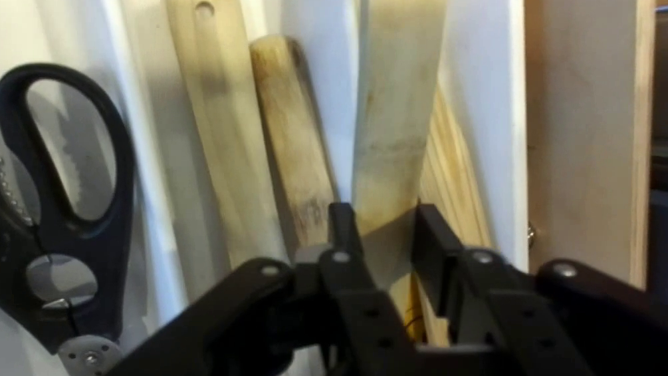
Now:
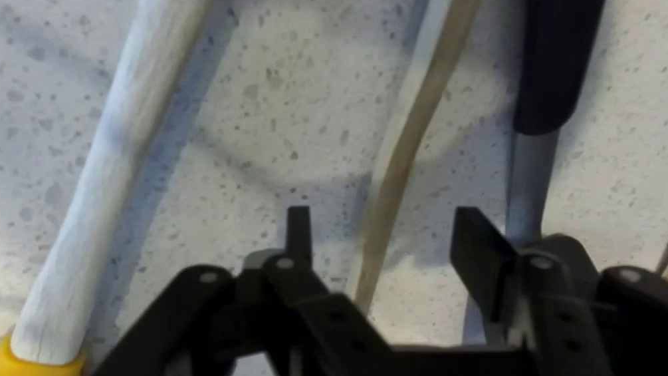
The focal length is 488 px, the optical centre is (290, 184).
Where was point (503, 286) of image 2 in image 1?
on the gripper
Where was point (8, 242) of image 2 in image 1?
out of view
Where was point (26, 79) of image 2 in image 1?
out of view
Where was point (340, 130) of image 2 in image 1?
out of view
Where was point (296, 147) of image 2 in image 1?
out of view
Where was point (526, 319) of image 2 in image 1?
on the gripper
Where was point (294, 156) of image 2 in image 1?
out of view
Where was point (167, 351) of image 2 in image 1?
on the gripper
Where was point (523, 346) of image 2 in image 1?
on the gripper
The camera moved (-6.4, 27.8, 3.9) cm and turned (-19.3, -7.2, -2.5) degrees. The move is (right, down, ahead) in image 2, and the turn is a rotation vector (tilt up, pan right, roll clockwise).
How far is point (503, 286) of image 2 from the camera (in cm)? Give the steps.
In image 1: it moves with the camera, so can't triangulate
Depth by eye ≈ 13.1 cm
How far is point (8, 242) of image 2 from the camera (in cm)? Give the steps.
In image 1: out of view, so can't triangulate
Depth by eye ≈ 18.0 cm
